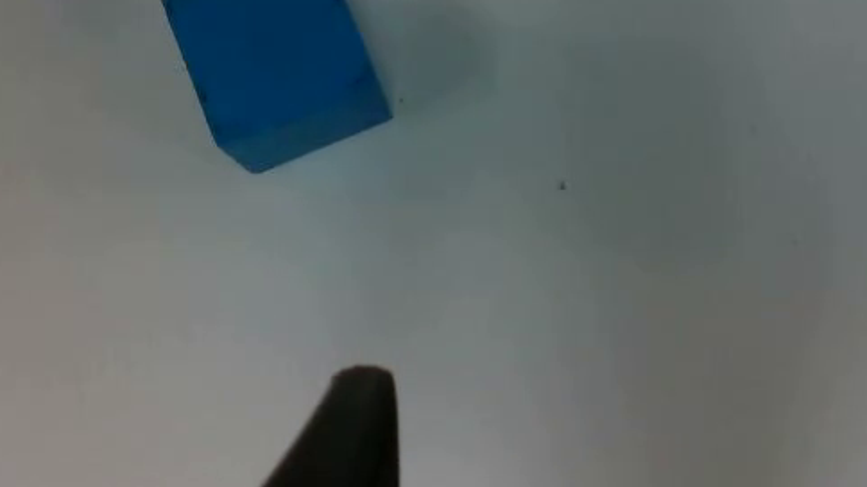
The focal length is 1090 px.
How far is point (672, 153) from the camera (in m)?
0.352
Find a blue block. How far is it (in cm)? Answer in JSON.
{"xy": [276, 59], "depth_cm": 31.0}
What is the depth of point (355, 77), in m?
0.309
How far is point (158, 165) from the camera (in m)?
0.359
